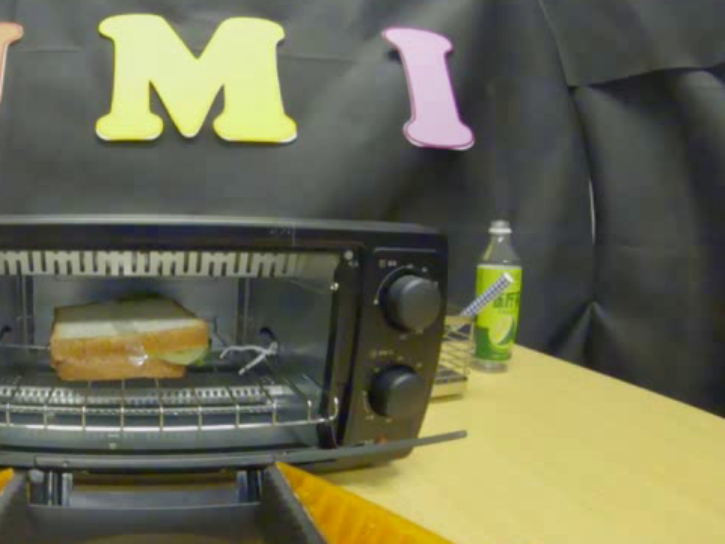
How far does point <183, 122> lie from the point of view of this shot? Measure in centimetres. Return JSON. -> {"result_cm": 76.2}
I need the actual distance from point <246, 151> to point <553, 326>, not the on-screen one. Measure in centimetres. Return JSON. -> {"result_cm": 77.1}
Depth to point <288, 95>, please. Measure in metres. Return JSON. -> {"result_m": 0.846}
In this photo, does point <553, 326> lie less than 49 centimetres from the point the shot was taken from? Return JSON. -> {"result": false}
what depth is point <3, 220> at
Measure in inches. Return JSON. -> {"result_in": 8.2}
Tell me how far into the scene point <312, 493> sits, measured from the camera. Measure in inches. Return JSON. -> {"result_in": 5.2}
